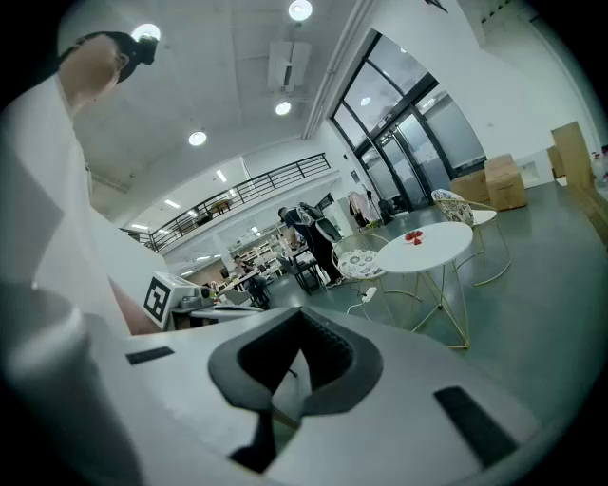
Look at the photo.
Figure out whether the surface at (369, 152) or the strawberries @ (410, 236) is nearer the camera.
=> The closer one is the strawberries @ (410, 236).
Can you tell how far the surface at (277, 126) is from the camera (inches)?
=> The camera is 164.3in from the surface at (277, 126).
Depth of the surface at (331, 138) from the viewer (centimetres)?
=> Roughly 451.5cm from the viewpoint.
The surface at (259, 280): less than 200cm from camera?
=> No
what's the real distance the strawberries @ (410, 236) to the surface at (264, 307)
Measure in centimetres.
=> Straight line: 279.6cm.
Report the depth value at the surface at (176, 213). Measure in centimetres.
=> About 407.9cm.
